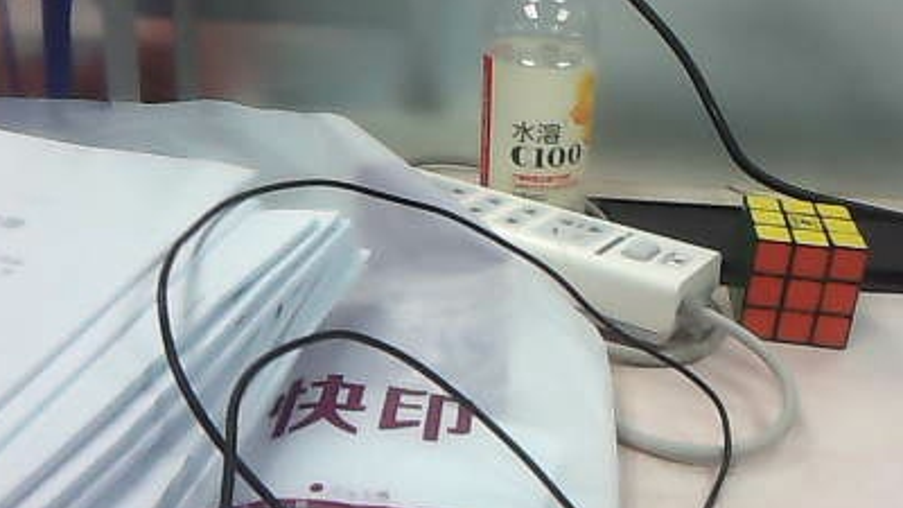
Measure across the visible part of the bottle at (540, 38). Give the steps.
Physical size: about 5.7 cm
Edge pixels: (492, 36), (595, 42)
Size in the image = sqrt((595 - 492)^2 + (42 - 36)^2) = 103 px
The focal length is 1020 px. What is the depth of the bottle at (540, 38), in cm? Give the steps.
Depth = focal length * physical size / size in the image = 1020 * 5.7 / 103 = 56.4 cm
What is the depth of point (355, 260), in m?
0.43
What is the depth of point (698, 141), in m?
0.71
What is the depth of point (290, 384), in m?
0.39
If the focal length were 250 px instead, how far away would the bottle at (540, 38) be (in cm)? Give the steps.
Depth = focal length * physical size / size in the image = 250 * 5.7 / 103 = 13.8 cm
